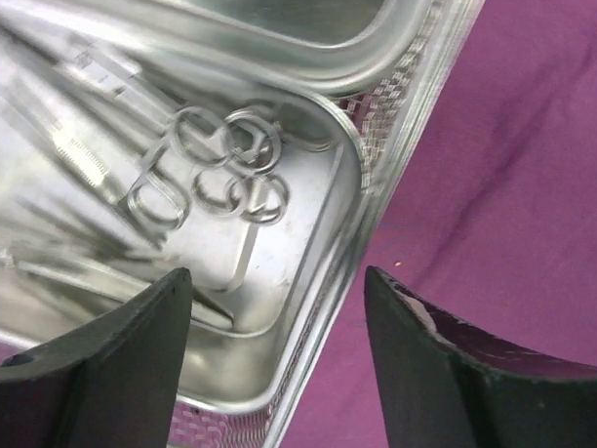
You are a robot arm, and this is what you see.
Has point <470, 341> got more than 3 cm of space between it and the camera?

Yes.

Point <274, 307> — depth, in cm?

The distance from the camera to point <274, 307> is 22.6 cm.

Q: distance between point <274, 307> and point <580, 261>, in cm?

The straight-line distance between point <274, 307> and point <580, 261> is 14.8 cm.

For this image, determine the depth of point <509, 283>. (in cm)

The distance from the camera to point <509, 283> is 20.7 cm.

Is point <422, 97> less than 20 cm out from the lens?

Yes.

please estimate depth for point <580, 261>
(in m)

In this image, the depth of point <580, 261> is roughly 0.197 m.

